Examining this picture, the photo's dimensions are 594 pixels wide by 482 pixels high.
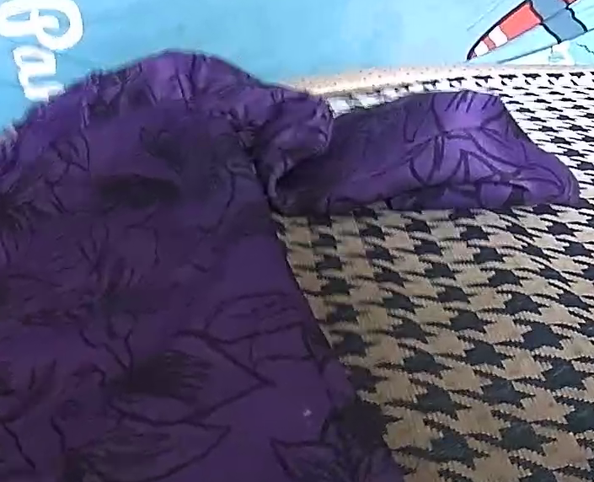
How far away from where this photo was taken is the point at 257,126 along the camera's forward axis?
368mm

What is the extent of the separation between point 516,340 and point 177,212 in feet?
0.594

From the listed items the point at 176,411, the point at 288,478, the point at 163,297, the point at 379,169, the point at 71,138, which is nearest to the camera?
the point at 288,478

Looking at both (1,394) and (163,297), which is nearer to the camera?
(1,394)

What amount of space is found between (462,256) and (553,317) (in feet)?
0.195

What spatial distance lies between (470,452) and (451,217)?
0.158m

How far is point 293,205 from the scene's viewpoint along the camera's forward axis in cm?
33.6

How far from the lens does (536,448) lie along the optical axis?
0.181 meters

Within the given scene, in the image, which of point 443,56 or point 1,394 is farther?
point 443,56

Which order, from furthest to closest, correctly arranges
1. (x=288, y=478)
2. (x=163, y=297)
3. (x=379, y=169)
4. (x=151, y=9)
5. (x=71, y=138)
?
1. (x=151, y=9)
2. (x=71, y=138)
3. (x=379, y=169)
4. (x=163, y=297)
5. (x=288, y=478)

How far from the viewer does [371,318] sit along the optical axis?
249 millimetres

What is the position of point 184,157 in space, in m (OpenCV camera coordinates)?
(-0.064, -0.049, 0.357)

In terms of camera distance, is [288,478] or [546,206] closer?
[288,478]

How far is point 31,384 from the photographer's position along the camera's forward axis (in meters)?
0.219

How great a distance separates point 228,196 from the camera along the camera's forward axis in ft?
1.047

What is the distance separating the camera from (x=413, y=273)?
27.7 centimetres

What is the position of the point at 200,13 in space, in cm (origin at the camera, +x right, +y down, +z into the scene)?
(-8.9, -21.0, 54.2)

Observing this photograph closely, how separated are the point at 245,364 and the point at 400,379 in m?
0.055

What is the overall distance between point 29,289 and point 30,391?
0.264ft

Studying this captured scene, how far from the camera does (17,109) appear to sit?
1.765ft

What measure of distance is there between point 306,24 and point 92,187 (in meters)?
0.285

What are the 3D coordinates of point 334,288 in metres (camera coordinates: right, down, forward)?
(0.016, 0.021, 0.272)

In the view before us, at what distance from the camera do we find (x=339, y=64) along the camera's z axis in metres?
0.561
